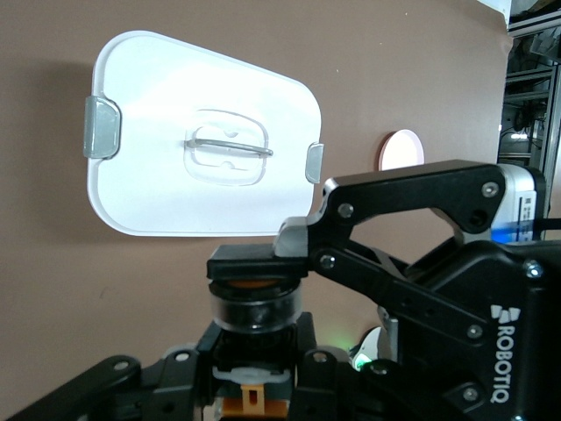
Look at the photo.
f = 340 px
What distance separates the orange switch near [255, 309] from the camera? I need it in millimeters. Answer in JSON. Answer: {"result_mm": 116}
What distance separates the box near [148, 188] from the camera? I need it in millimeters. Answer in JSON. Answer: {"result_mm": 401}
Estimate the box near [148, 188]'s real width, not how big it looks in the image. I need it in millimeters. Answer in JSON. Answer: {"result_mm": 325}
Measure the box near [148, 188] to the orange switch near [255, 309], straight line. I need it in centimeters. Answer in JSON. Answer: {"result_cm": 32.8}
